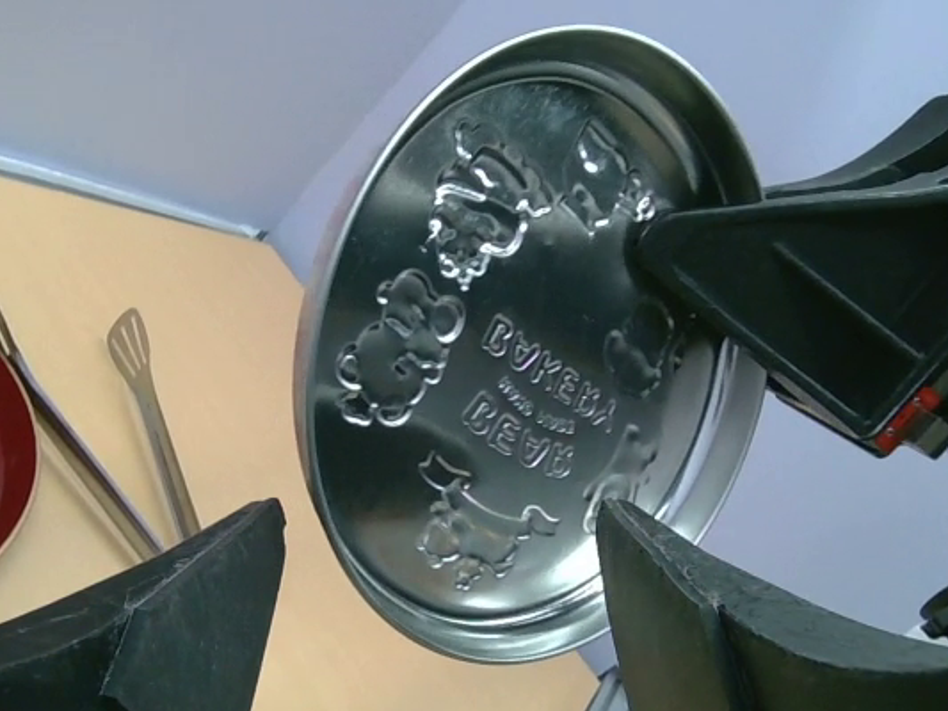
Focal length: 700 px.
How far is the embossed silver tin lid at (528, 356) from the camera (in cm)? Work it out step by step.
Physical size ~ 13.3 cm
Opposite edges: (519, 37), (537, 657)
Size in pixels = sqrt((537 - 519)**2 + (657 - 37)**2) = 620 px
Distance = focal length * physical size / size in pixels = 700 * 13.3 / 620 = 15.0 cm
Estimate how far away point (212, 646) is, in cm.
10.8
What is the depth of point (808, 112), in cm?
69.8
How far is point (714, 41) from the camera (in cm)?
72.8
